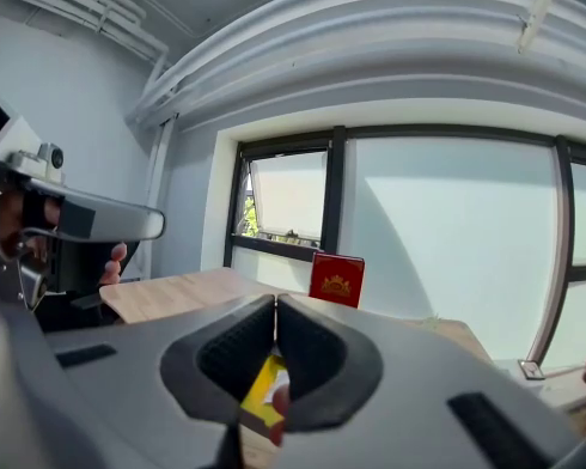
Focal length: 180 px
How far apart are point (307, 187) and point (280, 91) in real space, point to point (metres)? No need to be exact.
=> 0.7 metres
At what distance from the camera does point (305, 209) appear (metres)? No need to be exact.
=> 1.4 metres
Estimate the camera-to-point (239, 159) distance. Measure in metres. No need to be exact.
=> 1.5 metres
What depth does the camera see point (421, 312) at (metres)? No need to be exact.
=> 1.0 metres
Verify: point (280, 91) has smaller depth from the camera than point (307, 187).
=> yes
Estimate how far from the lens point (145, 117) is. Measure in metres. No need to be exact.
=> 1.3 metres
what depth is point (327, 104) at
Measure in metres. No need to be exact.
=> 0.9 metres
